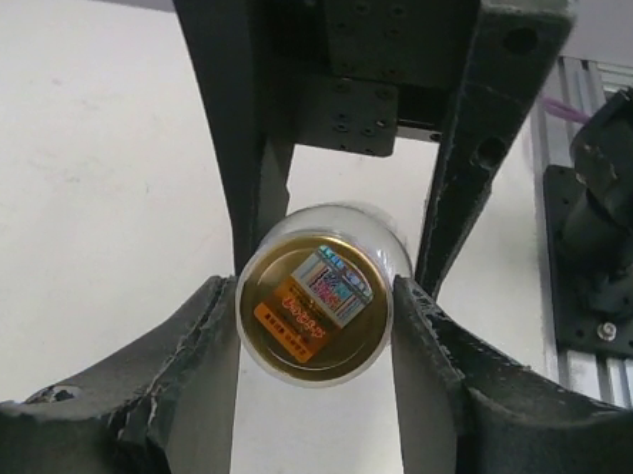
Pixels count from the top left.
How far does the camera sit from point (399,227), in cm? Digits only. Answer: 49
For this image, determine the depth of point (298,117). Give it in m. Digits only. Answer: 0.20
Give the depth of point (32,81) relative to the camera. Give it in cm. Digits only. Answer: 58
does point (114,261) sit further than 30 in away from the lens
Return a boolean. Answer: False
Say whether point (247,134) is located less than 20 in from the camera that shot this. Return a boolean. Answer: True
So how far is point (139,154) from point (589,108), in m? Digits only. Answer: 0.48
